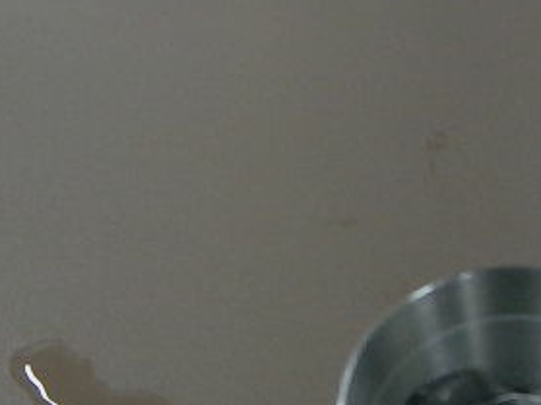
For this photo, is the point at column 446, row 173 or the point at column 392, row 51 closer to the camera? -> That would be the point at column 446, row 173.
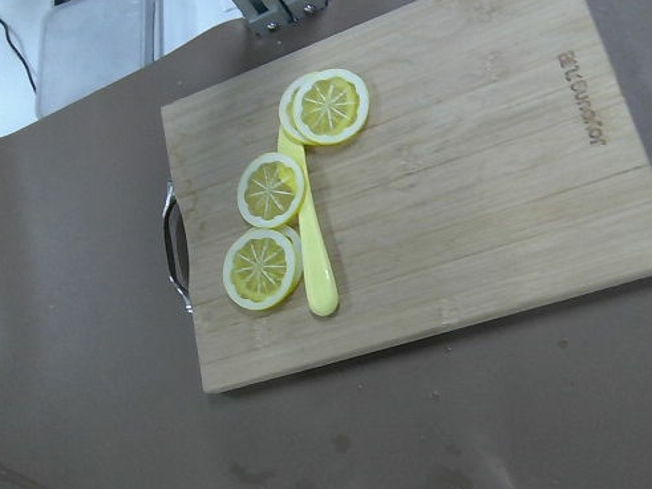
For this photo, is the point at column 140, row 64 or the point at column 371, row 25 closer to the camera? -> That would be the point at column 371, row 25.
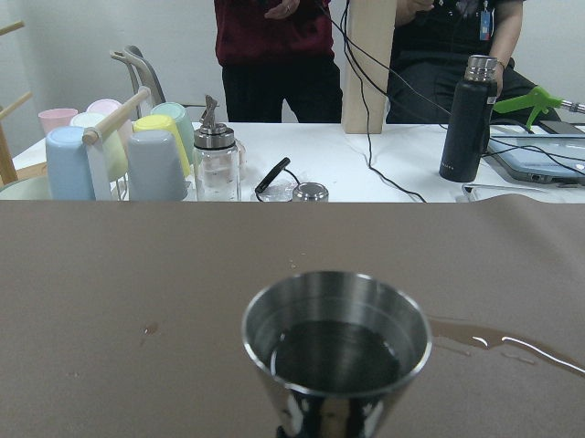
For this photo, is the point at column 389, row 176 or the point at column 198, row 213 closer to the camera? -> That would be the point at column 198, row 213.
